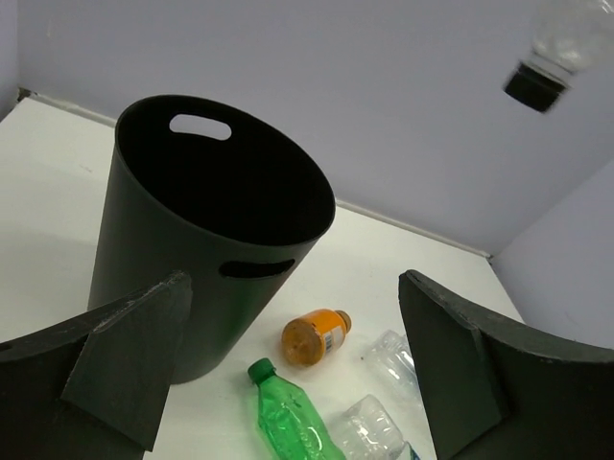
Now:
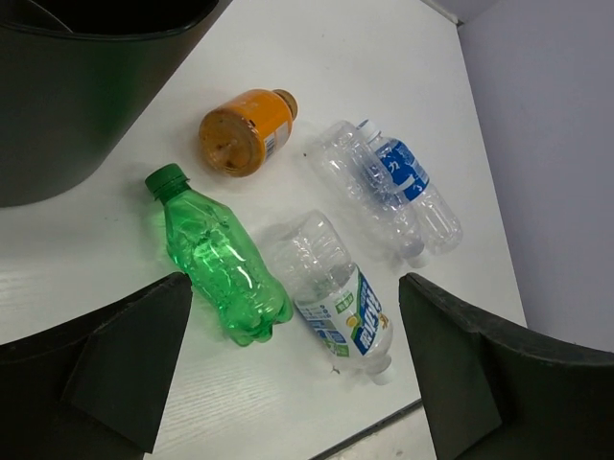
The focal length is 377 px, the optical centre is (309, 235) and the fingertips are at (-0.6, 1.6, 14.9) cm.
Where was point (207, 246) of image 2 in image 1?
[287, 417]
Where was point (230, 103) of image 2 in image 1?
[301, 316]
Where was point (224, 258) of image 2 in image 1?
[299, 428]
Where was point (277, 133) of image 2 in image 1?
[334, 334]
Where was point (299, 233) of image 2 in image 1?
[358, 412]
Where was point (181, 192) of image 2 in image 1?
[270, 376]
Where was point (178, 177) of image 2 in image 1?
[269, 366]
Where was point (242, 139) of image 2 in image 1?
[308, 338]
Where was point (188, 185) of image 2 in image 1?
[274, 372]
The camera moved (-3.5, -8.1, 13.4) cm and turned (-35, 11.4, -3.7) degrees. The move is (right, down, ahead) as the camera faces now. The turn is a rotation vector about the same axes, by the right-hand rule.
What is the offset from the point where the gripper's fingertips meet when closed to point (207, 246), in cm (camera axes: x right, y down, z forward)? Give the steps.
Match in image 1: (287, 417)
Lens distortion: small
Without the rotation = (287, 417) rotated by (35, -11.4, 3.7) degrees = (209, 171)
Shift in y = 171 - 246 = -75 px
Pixels from centre = 171 - 235 = -64 px
Depth = (focal length * move down - pixels from centre * move ahead) / shift = (377 * (-8.1) - (-64) * 13.4) / (-75) = (-3053.7 - (-857.6)) / (-75) = -2196.1 / (-75) = 29.3 cm
Right of the camera = (x - centre x) * depth / focal length = (207 - 309) * 29.3 / 377 = -7.9 cm
Down from the camera = (y - centre y) * depth / focal length = (246 - 235) * 29.3 / 377 = 0.9 cm
From the fingertips = (right, down, depth) - fingertips = (-7.9, 0.9, 29.3) - (-0.6, 1.6, 14.9) = (-7.3, -0.7, 14.4) cm
Would closing now pinch that exact spot? no
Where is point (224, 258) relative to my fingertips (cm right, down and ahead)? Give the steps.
Match in image 1: (299, 428)
Lens distortion: small
Without the rotation = (299, 428) rotated by (35, -11.4, 3.7) degrees = (221, 180)
Shift in y = 180 - 258 = -78 px
Pixels from centre = 180 - 235 = -55 px
Depth = (focal length * move down - pixels from centre * move ahead) / shift = (377 * (-8.1) - (-55) * 13.4) / (-78) = (-3053.7 - (-737)) / (-78) = -2316.7 / (-78) = 29.7 cm
Right of the camera = (x - centre x) * depth / focal length = (224 - 309) * 29.7 / 377 = -6.7 cm
Down from the camera = (y - centre y) * depth / focal length = (258 - 235) * 29.7 / 377 = 1.8 cm
From the fingertips = (right, down, depth) - fingertips = (-6.7, 1.8, 29.7) - (-0.6, 1.6, 14.9) = (-6.1, 0.2, 14.8) cm
Would closing now pinch that exact spot? no
